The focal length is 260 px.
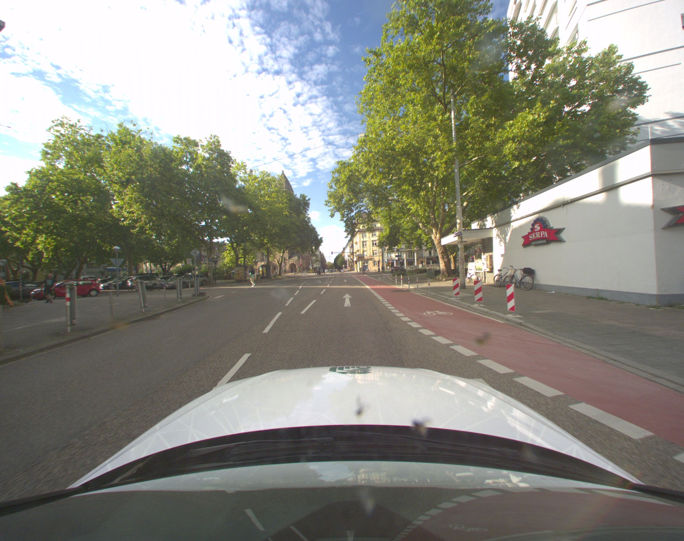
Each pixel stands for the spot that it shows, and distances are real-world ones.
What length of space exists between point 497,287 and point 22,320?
2028 centimetres

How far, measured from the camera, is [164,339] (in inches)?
230

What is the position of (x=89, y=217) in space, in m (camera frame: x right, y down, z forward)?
(-34.61, -6.84, 34.45)

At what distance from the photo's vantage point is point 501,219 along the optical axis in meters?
14.8

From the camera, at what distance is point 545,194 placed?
10965mm

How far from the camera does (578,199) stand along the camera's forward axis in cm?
937

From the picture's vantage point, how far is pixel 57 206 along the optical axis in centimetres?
3118

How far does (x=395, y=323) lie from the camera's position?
22.2ft

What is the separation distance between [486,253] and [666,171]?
10.3 m

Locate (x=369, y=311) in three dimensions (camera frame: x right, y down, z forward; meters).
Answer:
(0.79, 1.44, 8.83)

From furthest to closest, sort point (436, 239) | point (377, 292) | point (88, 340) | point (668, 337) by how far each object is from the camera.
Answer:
point (436, 239), point (377, 292), point (88, 340), point (668, 337)

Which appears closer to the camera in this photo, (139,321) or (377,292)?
(139,321)

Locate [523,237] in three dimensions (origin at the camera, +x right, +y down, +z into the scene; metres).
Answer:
(8.91, -1.55, 12.94)

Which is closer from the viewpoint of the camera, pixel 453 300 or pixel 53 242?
pixel 453 300

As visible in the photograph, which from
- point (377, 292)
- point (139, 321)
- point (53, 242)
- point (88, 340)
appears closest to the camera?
point (88, 340)

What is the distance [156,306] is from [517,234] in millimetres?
17845

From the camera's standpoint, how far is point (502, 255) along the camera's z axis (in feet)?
49.5

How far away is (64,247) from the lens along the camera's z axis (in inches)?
1484

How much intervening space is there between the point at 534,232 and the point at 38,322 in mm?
19414

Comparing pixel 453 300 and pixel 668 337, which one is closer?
pixel 668 337

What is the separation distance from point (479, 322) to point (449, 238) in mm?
12787

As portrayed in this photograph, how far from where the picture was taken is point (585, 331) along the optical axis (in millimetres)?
5456

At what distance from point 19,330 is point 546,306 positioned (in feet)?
50.6
